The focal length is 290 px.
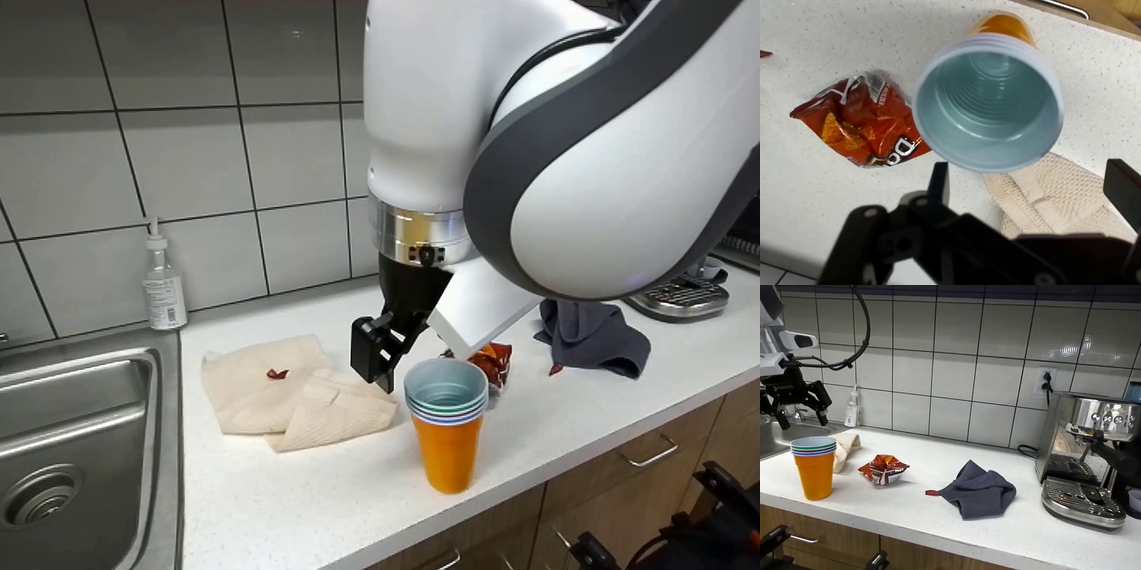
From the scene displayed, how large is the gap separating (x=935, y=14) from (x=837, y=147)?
166 mm

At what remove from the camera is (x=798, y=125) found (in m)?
0.42

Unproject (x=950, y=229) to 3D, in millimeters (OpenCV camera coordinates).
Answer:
(0, 27, 92)

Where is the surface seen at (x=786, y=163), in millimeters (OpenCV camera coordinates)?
(-251, 32, 468)

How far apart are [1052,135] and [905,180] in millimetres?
278

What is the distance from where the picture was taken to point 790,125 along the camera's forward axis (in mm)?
420

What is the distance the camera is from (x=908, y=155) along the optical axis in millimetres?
335

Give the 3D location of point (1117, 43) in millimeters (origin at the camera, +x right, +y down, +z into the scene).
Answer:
(155, -93, 260)

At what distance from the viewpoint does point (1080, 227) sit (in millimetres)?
354

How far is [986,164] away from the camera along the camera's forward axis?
0.21m

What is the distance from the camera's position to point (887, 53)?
1.065 feet

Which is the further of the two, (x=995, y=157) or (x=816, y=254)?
(x=816, y=254)

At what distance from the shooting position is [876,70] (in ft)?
1.11

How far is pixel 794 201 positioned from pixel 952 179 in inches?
11.67

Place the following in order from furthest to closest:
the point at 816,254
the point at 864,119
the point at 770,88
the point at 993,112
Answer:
the point at 816,254 > the point at 770,88 > the point at 864,119 > the point at 993,112

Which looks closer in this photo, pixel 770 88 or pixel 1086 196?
pixel 1086 196

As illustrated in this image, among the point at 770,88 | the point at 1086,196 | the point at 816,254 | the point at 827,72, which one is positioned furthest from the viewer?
the point at 816,254

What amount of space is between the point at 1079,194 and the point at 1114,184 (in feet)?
0.66

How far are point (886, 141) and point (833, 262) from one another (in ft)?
0.75

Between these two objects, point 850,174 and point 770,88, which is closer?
point 770,88

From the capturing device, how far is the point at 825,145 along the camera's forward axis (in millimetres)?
426

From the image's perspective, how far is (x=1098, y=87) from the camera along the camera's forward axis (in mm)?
285

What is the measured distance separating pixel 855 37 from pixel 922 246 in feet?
0.90
